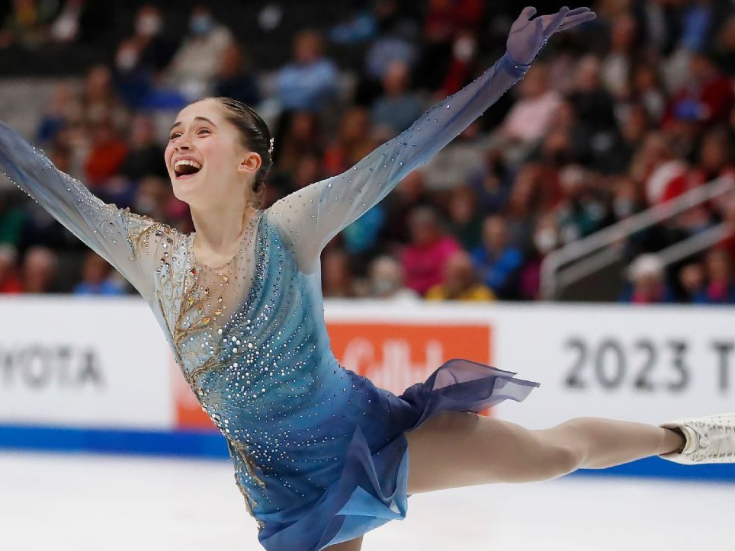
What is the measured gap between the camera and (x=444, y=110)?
5.71 metres

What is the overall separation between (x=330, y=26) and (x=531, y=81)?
3.60 metres

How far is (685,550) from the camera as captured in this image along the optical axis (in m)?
8.71

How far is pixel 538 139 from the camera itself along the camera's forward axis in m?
16.9

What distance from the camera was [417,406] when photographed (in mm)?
6108

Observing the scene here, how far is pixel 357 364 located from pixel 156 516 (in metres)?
3.44

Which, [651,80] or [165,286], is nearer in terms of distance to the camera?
[165,286]

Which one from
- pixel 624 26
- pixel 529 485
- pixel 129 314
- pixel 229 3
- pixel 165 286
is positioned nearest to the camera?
pixel 165 286

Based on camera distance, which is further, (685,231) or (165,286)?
(685,231)

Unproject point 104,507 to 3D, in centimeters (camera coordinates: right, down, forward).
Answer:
(-109, 96, 1044)

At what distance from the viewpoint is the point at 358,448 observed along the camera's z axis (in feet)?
18.7

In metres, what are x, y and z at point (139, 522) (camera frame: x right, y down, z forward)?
(-0.88, 0.96, 9.74)

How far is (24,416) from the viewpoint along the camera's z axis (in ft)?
47.0

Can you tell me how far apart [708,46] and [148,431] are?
5.47m

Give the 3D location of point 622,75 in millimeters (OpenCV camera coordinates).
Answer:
(1720, -1348, 17046)

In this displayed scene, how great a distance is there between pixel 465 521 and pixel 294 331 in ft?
14.0

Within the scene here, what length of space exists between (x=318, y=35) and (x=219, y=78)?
90 centimetres

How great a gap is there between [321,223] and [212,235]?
32 cm

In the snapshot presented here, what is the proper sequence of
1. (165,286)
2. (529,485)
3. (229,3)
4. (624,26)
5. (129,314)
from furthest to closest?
(229,3)
(624,26)
(129,314)
(529,485)
(165,286)

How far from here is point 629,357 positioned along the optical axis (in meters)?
12.6

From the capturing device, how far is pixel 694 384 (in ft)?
40.5

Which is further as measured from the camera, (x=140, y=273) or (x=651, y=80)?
(x=651, y=80)

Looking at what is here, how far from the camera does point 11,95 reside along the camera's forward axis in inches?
864
